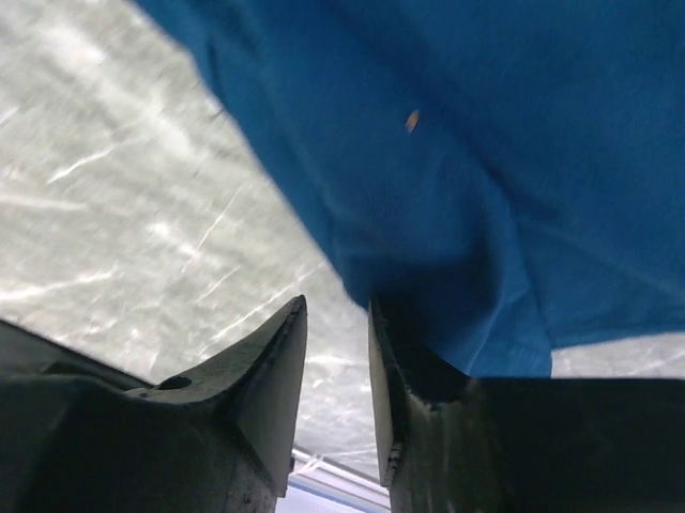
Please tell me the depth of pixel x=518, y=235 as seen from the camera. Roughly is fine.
150 mm
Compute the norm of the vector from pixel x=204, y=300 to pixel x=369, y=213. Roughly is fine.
98 mm
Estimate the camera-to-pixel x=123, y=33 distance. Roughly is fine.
110 mm
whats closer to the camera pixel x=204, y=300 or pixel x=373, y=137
Pixel x=373, y=137
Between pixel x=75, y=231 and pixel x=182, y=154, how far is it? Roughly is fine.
68 mm
